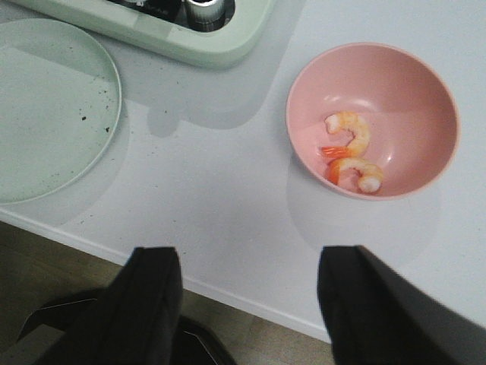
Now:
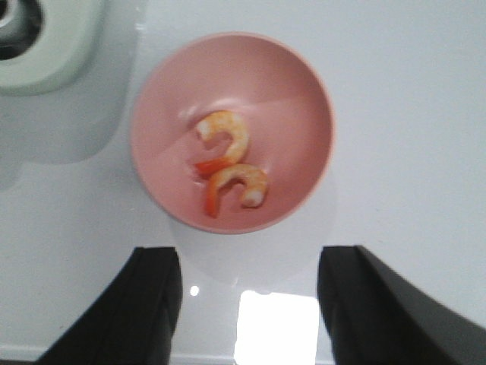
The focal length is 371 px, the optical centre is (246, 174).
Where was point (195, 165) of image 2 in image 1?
[321, 148]
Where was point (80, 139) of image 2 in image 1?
[228, 112]
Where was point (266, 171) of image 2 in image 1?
[382, 167]
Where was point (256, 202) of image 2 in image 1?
[373, 188]
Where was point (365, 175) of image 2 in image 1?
[469, 196]
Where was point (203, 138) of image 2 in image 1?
[331, 130]
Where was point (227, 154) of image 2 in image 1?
[349, 147]
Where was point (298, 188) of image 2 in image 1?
[416, 180]
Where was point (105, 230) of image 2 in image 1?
[232, 187]
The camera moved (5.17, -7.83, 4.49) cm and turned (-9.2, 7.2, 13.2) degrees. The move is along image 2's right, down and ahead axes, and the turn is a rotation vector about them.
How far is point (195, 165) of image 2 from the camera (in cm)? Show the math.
Same point in image 1: (321, 148)
Lens distortion: small
Without the rotation = (321, 148) rotated by (9.2, -7.2, -13.2) degrees = (260, 77)
Shift in y = 77 - 165 = -88 px
Pixels from centre = 77 - 174 = -97 px
Depth = (focal length * move down - pixels from centre * move ahead) / shift = (371 * (-7.83) - (-97) * 4.49) / (-88) = (-2904.93 - (-435.53)) / (-88) = -2469.4 / (-88) = 28.1 cm
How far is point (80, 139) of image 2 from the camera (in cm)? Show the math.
Same point in image 1: (228, 112)
Lens distortion: small
Without the rotation = (228, 112) rotated by (9.2, -7.2, -13.2) degrees = (158, 59)
Shift in y = 59 - 139 = -80 px
Pixels from centre = 59 - 174 = -115 px
Depth = (focal length * move down - pixels from centre * move ahead) / shift = (371 * (-7.83) - (-115) * 4.49) / (-80) = (-2904.93 - (-516.35)) / (-80) = -2388.58 / (-80) = 29.9 cm
